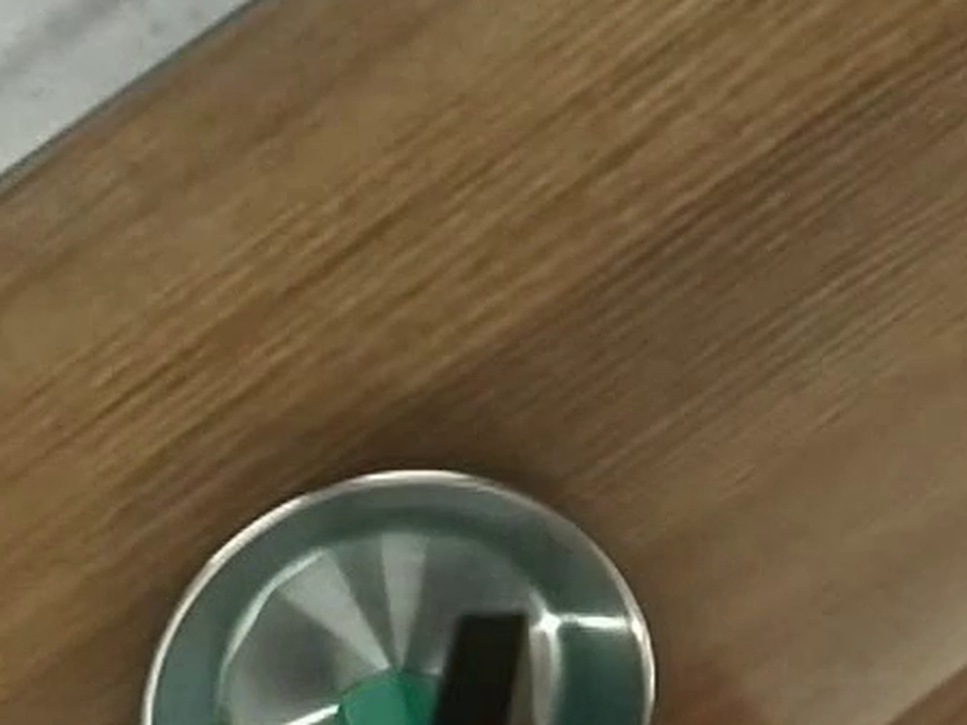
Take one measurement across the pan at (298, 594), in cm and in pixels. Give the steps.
Physical span ≈ 13.2 cm
Edges: (147, 676), (656, 673)
Span in the image = √((656 − 147)² + (676 − 673)²) = 509 px
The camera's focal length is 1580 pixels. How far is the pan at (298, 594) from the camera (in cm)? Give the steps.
Distance from the camera = focal length × physical span / span in the image = 1580 × 13.2 / 509 = 41.0 cm
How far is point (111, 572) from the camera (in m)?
0.410
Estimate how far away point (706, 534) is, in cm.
45.5
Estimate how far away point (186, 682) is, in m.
0.411
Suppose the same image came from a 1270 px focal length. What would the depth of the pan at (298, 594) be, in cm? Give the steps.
Distance from the camera = focal length × physical span / span in the image = 1270 × 13.2 / 509 = 32.9 cm
